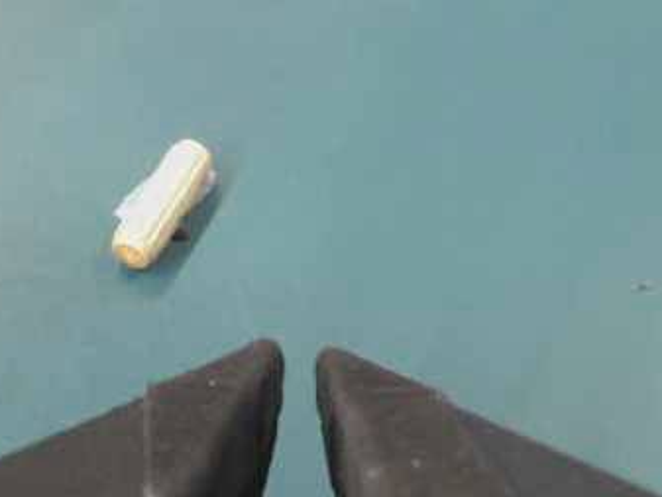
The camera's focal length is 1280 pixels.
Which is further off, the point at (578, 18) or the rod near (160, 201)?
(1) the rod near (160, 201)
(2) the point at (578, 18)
2

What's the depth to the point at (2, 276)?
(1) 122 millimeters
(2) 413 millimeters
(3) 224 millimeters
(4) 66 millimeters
3

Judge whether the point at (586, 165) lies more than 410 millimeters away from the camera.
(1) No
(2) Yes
1

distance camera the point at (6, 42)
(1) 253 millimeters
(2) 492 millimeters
1

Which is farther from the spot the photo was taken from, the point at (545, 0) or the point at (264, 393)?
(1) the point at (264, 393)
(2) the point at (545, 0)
2

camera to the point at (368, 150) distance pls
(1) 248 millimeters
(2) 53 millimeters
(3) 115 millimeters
1

